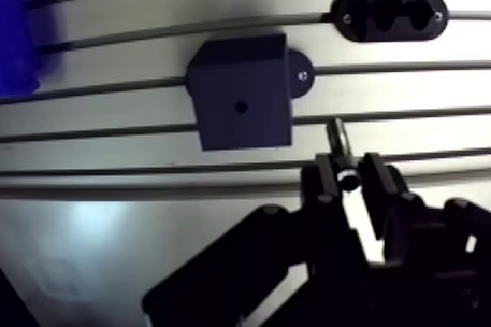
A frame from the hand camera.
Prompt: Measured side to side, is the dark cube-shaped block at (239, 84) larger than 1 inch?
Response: Yes.

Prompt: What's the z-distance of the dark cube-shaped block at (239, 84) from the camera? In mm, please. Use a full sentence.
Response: Seen from the camera, the dark cube-shaped block at (239, 84) lies at a depth of 309 millimeters.

